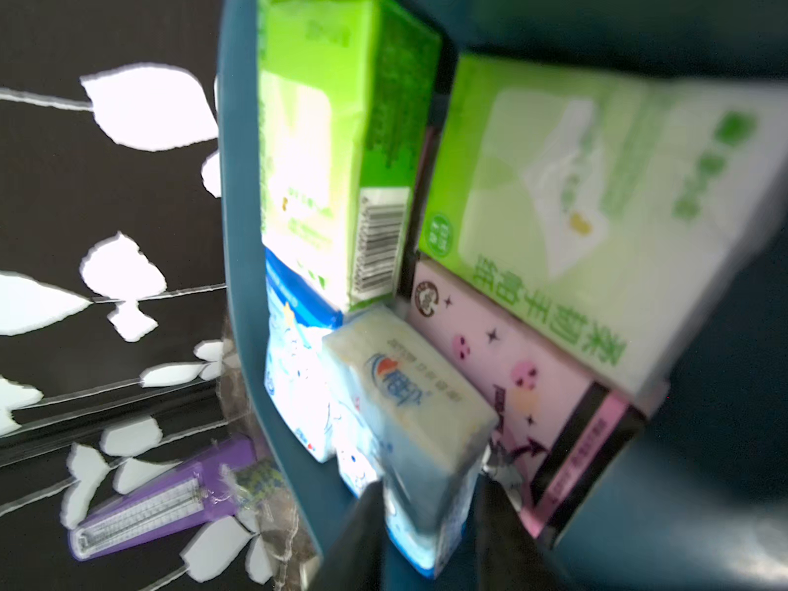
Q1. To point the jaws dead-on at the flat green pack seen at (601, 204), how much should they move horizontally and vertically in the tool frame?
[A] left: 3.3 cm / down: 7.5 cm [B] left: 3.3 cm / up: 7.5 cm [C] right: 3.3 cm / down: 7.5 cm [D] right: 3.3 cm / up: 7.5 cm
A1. D

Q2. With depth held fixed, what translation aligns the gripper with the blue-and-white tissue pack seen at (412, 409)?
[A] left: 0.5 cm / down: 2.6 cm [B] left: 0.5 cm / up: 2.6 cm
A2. B

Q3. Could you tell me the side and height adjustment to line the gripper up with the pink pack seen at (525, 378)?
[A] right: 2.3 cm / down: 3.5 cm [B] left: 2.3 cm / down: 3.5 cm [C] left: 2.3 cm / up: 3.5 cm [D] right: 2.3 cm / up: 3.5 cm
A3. D

